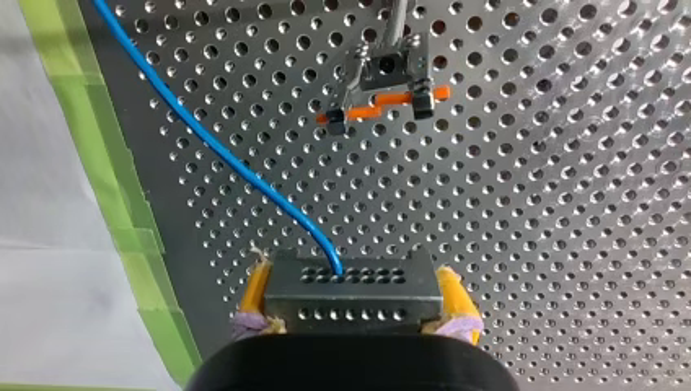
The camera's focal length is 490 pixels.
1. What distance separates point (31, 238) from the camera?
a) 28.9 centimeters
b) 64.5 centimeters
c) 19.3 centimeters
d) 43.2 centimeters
d
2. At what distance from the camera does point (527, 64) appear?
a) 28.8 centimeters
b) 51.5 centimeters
a
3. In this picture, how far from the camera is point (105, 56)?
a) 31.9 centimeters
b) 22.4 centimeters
a
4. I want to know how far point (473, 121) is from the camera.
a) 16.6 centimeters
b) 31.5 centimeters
b
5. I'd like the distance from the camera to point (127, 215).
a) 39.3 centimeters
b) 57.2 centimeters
a
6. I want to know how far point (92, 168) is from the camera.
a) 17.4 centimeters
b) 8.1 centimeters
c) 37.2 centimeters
c
